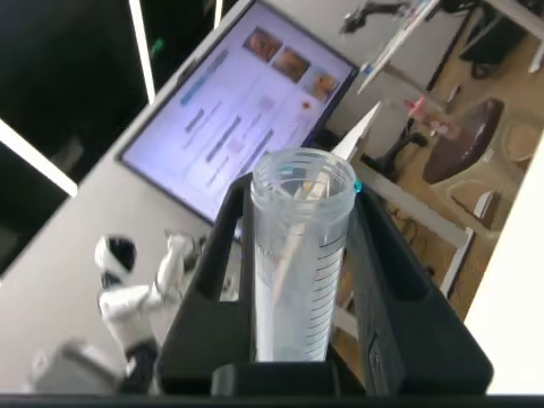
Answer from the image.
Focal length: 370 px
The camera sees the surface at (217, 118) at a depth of 9.7 ft.
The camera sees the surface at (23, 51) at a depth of 12.0 ft.
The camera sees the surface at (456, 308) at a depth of 4.9 ft.
